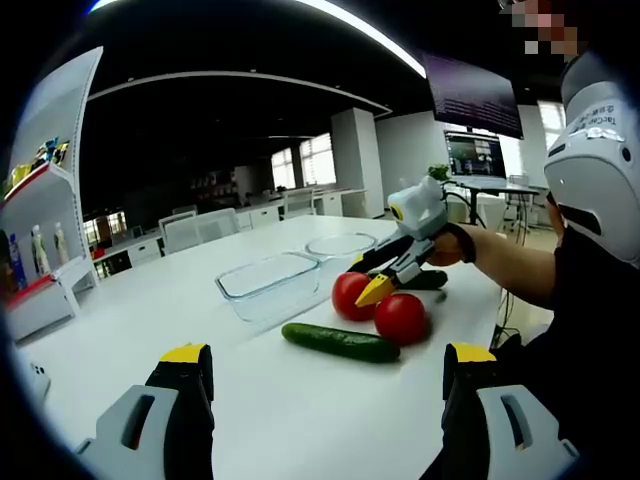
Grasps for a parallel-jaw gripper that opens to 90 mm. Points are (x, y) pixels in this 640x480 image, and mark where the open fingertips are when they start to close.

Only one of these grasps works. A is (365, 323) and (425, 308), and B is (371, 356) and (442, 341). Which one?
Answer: A

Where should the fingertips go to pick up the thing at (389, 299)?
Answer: [[366, 325], [431, 314]]

